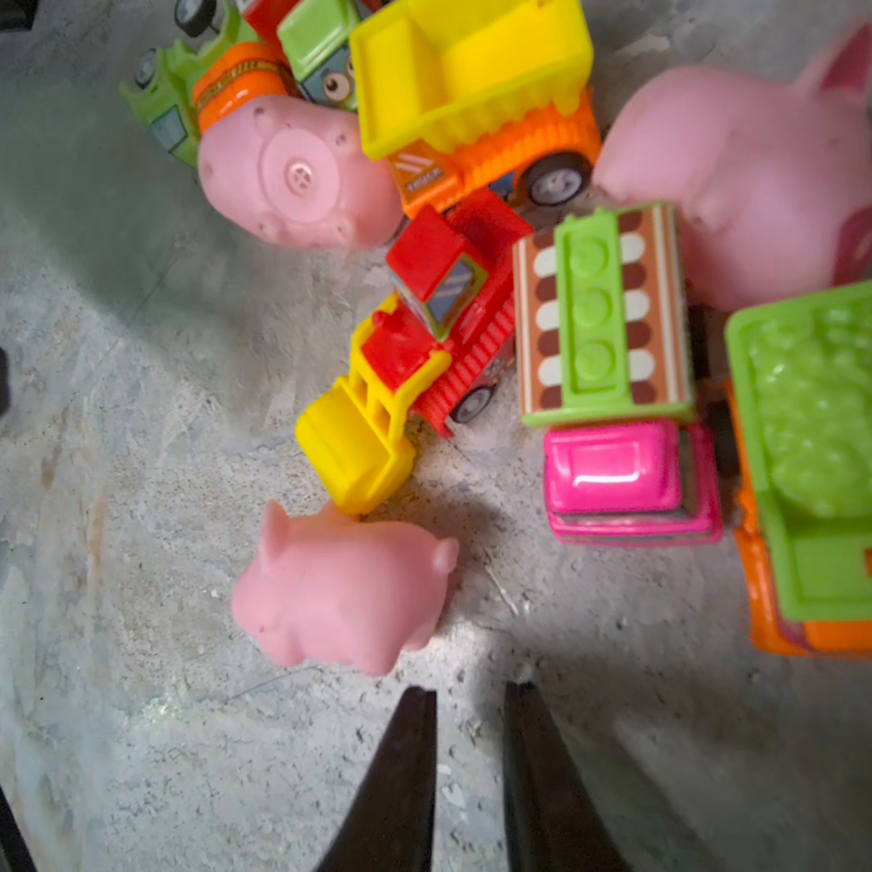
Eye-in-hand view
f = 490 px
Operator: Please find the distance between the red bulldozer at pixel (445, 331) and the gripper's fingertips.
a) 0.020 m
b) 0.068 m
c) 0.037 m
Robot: b
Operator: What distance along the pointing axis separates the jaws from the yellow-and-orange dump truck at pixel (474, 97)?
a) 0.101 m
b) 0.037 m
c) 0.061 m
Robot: b
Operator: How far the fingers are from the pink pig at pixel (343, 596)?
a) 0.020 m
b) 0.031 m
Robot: b
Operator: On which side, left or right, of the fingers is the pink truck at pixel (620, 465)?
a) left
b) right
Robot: b
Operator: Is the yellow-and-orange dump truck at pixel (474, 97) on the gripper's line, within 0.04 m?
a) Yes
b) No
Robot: b
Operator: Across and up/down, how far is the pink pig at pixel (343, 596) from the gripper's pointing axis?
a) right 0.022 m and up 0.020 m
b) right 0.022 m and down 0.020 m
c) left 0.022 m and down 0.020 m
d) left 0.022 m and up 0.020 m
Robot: d
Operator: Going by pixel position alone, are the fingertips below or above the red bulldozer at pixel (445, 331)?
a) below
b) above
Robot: a
